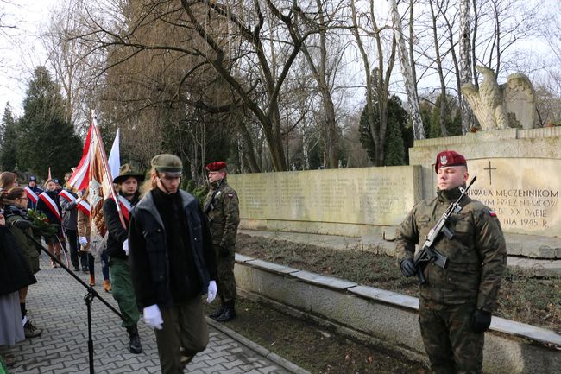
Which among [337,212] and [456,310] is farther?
[337,212]

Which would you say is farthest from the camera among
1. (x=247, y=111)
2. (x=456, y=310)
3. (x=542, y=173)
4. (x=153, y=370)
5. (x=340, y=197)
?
(x=247, y=111)

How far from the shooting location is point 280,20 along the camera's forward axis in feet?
38.8

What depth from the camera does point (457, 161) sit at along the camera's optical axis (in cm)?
304

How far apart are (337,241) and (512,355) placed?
5615mm

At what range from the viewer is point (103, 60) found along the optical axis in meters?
11.2

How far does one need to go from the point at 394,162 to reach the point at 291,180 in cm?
1843

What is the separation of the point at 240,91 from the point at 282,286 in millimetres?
7721

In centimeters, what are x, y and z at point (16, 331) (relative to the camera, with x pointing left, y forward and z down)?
(287, 471, 157)

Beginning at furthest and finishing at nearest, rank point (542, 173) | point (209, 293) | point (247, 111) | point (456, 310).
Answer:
point (247, 111) > point (542, 173) > point (209, 293) > point (456, 310)

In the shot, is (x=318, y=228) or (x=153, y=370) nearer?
(x=153, y=370)

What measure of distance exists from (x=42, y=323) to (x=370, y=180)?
21.5 ft

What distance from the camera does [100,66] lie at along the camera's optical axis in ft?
35.9

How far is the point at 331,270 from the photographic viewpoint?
6.04 metres

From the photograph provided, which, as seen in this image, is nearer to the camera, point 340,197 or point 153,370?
point 153,370

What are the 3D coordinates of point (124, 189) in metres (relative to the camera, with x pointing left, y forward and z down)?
(1.84, 5.11, 0.03)

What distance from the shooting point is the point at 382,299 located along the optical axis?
4.38 m

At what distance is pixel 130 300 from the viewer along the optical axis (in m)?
4.93

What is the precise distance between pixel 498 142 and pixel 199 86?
9008mm

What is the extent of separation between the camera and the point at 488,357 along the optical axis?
3539 millimetres

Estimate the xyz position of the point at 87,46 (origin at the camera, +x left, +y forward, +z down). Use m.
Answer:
(4.65, 10.45, -3.39)

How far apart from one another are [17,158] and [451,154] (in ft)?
141

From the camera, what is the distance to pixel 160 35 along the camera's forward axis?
10797 mm
